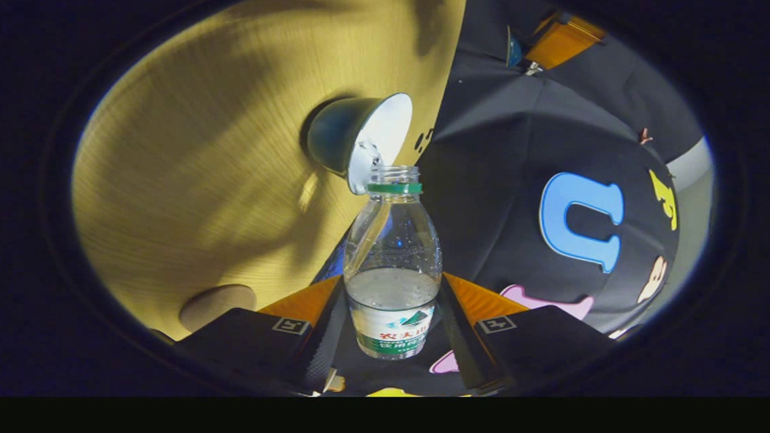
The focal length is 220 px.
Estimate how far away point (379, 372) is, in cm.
41.4
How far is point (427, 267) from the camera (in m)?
0.117
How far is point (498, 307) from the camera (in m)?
0.092
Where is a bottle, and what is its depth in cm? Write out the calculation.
Position in the image: (392, 255)
Edges: (344, 262), (441, 262)
Size in the image = 441 − 344 = 97 px
Physical size ≈ 5.5 cm
Distance from the camera = focal length × physical size ÷ size in the image = 220 × 5.5 ÷ 97 = 12.5 cm
